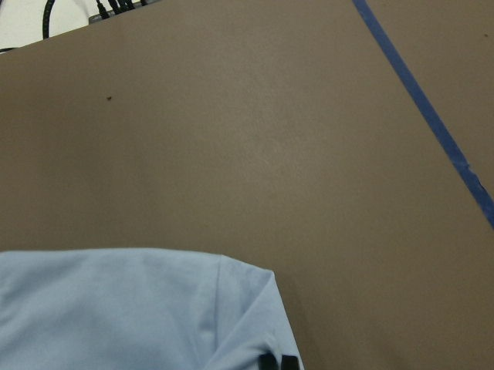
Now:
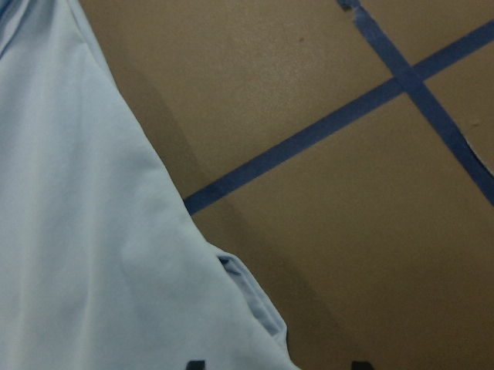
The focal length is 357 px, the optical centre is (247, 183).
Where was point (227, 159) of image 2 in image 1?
out of view
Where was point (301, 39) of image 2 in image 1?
out of view
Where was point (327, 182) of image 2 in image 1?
out of view
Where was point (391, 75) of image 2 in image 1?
out of view
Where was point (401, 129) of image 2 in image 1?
out of view
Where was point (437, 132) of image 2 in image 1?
out of view
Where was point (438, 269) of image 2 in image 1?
out of view
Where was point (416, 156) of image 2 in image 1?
out of view
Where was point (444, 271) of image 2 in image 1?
out of view
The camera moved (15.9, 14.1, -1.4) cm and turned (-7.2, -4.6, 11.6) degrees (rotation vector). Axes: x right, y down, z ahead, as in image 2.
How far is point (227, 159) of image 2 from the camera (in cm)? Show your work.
Same point in image 1: out of view, so can't triangulate
Depth by eye ≈ 19.2 cm
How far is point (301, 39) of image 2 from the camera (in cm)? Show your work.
Same point in image 1: out of view, so can't triangulate
Depth by eye ≈ 20.1 cm
